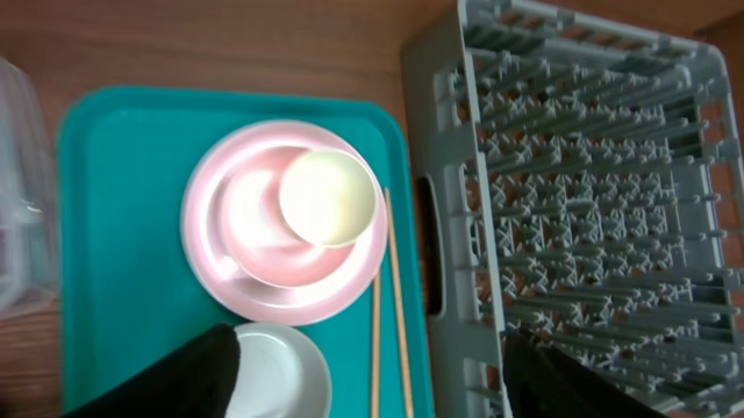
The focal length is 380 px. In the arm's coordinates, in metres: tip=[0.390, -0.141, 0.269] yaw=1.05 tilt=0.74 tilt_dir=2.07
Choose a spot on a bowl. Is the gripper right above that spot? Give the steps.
Bowl: at (279, 372)
Where the gripper would land: (242, 289)
Gap right in the picture: about 0.036 m
Gap up in the picture: about -0.074 m
Picture right, in the arm's axes = (cos(yaw), sin(yaw)) = (cos(1.05), sin(1.05)) = (0.498, 0.867)
Picture up, in the arm's axes = (-sin(yaw), cos(yaw)) = (-0.867, 0.498)
Move = gap right * picture right + gap up * picture up = 0.036 * (0.498, 0.867) + (-0.074) * (-0.867, 0.498) = (0.082, -0.006) m
New position = tip + move = (0.390, -0.141) + (0.082, -0.006) = (0.472, -0.147) m
Distance to move = sqrt(0.082^2 + (-0.006)^2) = 0.082 m
Lined up (within 0.02 m)? 0.082 >= 0.02, so no
